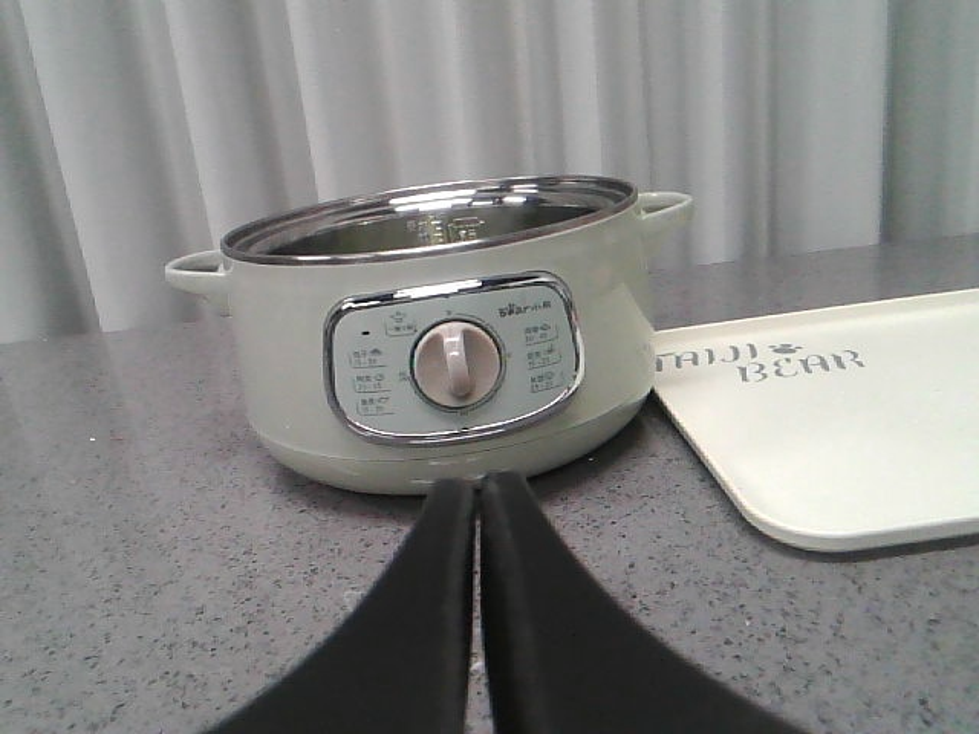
Prompt: How far in front of the end effector tip, along its axis, is the tray at (x=831, y=419)? Round it.
Response: 26 centimeters

Prompt: Give me the side offset to the tray at (x=831, y=419), measured from the fingertips. Round it.
Response: right: 19 centimeters

Prompt: Say the depth of the pot at (x=447, y=329). Round it.
Response: 33 centimeters

